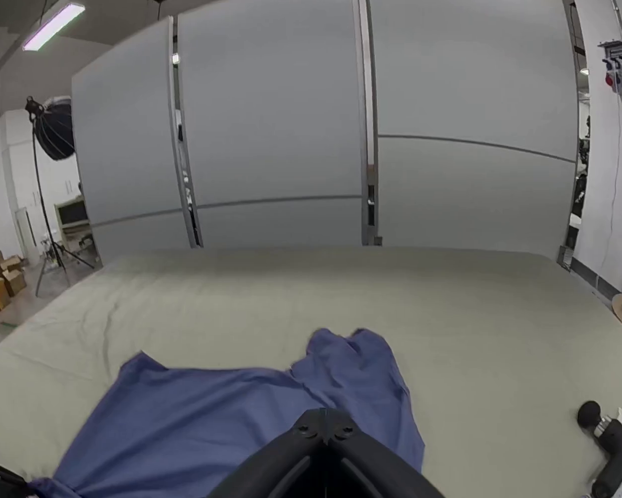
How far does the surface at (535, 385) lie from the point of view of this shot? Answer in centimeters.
35.7

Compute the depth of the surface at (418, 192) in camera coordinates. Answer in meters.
1.344

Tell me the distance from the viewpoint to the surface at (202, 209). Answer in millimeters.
1578

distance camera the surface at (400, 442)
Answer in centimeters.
30.0

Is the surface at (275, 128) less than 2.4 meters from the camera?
Yes.

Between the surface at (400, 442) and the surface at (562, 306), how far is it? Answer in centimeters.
64.4

